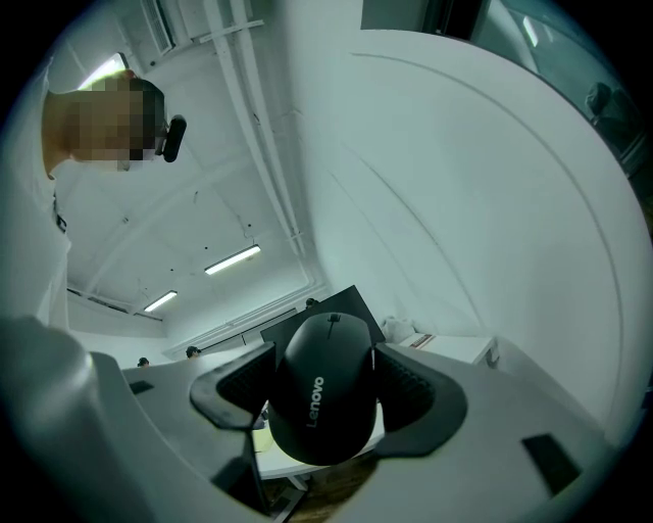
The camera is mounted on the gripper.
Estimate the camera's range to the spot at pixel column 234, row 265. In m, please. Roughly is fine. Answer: 3.3
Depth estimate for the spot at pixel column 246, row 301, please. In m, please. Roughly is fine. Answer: 3.4
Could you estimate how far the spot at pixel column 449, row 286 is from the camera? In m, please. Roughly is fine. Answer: 0.5
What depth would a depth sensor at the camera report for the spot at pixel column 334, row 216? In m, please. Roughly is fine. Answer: 1.5
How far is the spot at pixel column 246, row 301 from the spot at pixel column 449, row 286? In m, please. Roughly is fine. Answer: 3.9
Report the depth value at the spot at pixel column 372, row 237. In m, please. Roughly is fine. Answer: 1.0
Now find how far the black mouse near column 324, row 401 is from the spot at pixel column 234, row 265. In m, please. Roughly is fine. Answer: 3.9
